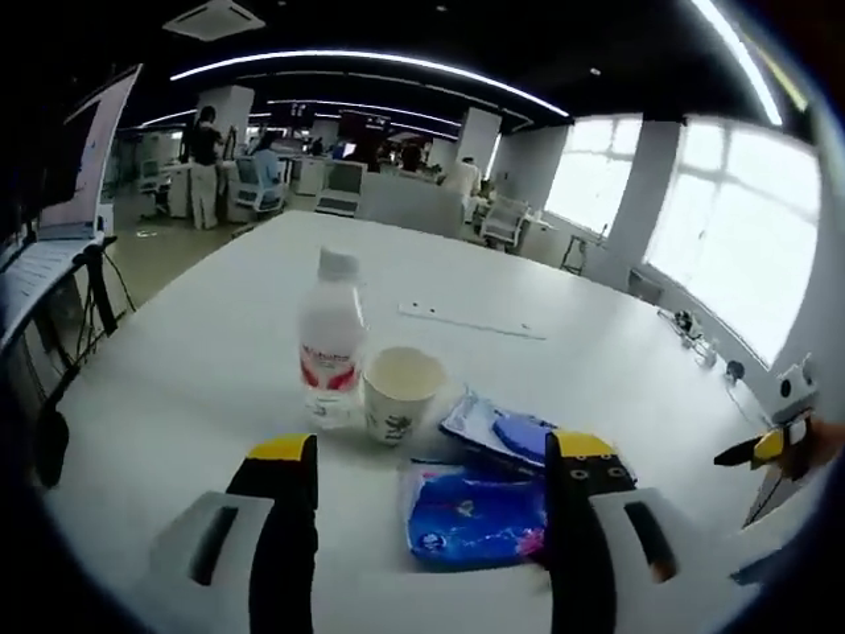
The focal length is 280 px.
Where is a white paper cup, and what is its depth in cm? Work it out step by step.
Position in the image: (403, 377)
Opposite edges: (364, 374), (425, 411)
Apparent size = sqrt((425 - 364)**2 + (411 - 374)**2) = 71 px
Actual size ~ 5.9 cm
Distance from the camera = focal length * actual size / apparent size = 280 * 5.9 / 71 = 23.3 cm
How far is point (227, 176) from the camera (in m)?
2.26
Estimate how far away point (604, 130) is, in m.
2.70
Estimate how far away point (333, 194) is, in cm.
224.2
